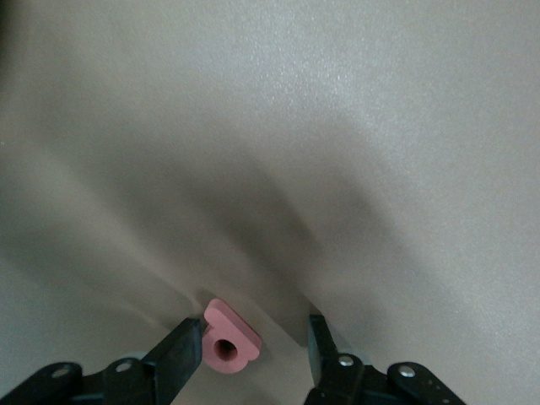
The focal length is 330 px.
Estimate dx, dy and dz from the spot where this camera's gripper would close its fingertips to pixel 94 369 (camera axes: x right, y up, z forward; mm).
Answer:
(-81, -21, 1)

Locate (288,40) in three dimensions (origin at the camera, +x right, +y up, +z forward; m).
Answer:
(0.006, 0.063, 0.125)

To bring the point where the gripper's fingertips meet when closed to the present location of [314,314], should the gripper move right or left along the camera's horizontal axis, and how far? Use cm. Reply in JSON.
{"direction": "right", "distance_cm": 3.0}

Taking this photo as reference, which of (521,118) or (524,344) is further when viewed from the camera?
(524,344)

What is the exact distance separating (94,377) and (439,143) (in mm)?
151

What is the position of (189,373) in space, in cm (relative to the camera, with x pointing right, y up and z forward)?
(-3.7, -7.4, 14.4)

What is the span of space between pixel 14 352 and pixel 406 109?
0.715 ft

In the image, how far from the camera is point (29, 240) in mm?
150

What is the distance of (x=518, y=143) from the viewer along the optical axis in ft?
0.421

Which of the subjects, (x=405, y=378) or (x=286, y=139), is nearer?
(x=405, y=378)

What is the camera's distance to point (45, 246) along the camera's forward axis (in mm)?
150

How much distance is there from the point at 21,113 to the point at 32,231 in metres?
0.052

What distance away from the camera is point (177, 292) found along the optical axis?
0.500ft

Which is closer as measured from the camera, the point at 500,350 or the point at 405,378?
the point at 405,378

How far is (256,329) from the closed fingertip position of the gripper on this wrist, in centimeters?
1.1

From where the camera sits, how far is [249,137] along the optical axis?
134 millimetres

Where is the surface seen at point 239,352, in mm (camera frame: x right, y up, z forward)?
(-16, -68, 152)

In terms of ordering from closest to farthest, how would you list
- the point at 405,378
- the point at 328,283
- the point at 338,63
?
the point at 405,378, the point at 338,63, the point at 328,283

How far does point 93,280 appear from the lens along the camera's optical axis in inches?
6.03

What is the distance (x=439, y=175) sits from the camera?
13.3 cm

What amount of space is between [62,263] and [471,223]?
0.184 meters

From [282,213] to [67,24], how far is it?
0.114 metres

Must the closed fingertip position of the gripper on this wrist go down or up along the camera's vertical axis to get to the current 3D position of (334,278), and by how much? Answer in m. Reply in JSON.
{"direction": "up", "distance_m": 0.030}

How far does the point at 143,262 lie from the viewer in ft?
0.491

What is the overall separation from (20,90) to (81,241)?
68 millimetres

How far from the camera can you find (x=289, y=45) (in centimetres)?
12.5

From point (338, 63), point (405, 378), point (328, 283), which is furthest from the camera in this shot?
point (328, 283)
